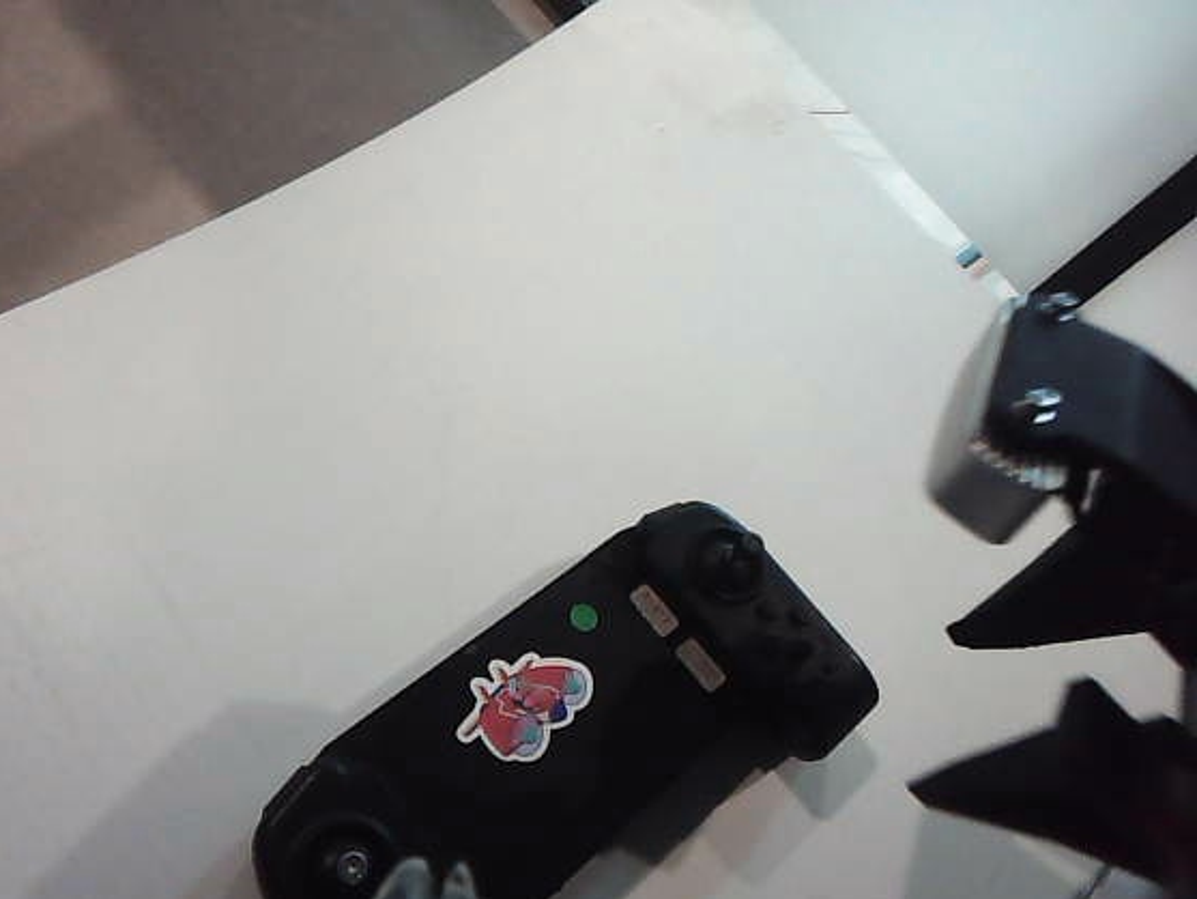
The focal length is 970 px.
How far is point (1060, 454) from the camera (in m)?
0.220
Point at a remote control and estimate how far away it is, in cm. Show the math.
Pixel: (512, 762)
Endpoints: (480, 634), (600, 848)
Size in the image = sqrt((600 - 480)^2 + (848 - 634)^2) = 245 px
Real size ≈ 8.1 cm
Depth = focal length * real size / size in the image = 970 * 8.1 / 245 = 32.1 cm
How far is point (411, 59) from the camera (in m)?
1.564
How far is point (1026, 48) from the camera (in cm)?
117.6
